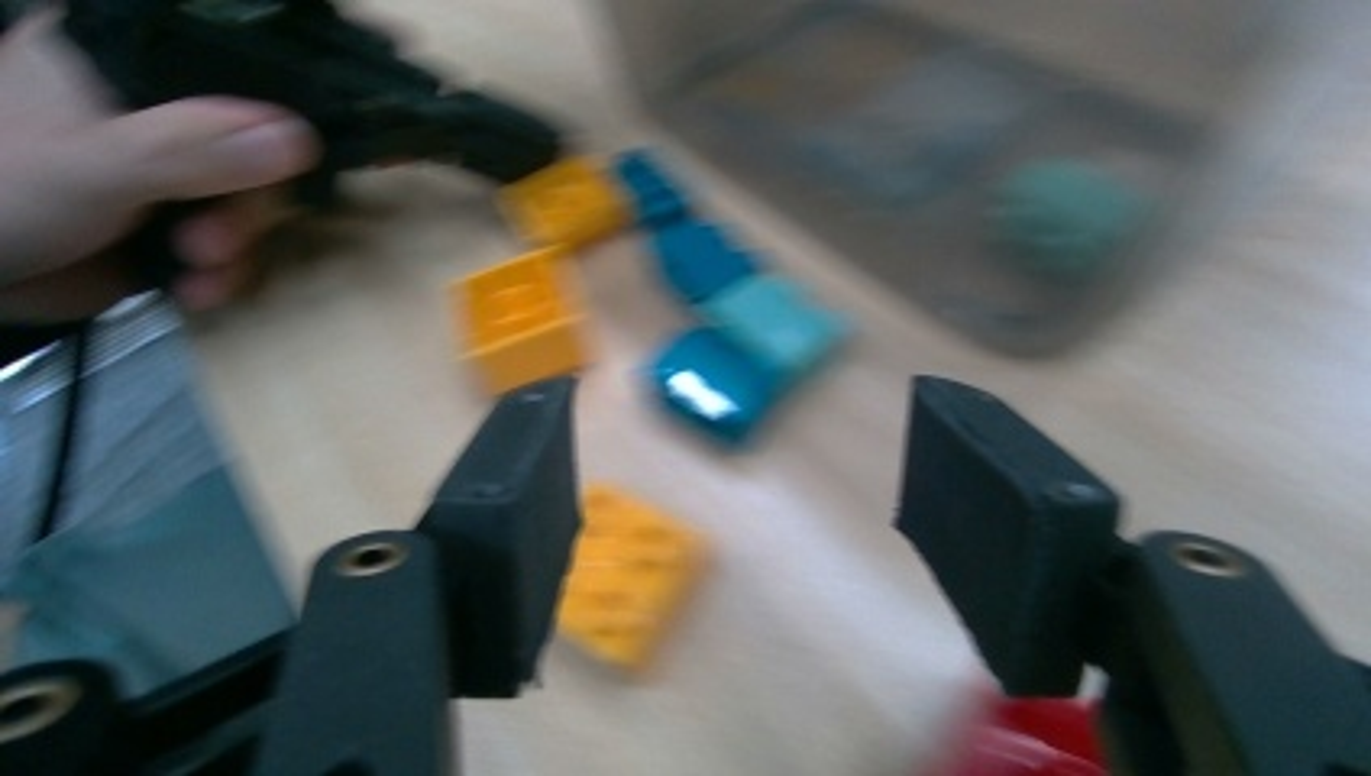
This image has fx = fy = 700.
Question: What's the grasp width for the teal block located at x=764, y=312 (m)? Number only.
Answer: 0.032

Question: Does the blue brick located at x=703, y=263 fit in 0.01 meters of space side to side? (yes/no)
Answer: no

